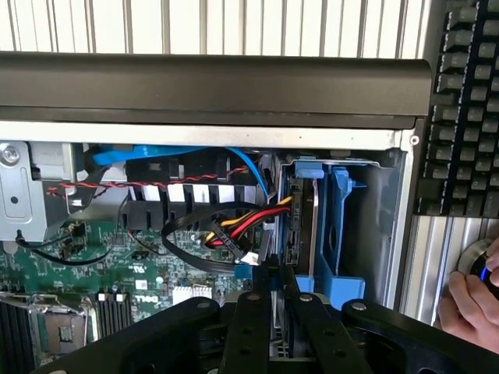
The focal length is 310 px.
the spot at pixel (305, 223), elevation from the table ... 156 mm
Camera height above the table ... 345 mm
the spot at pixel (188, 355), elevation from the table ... 264 mm
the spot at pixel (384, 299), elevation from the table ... 168 mm
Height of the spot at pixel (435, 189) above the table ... 30 mm
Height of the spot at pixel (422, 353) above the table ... 274 mm
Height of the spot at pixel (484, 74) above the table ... 45 mm
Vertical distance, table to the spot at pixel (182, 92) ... 176 mm
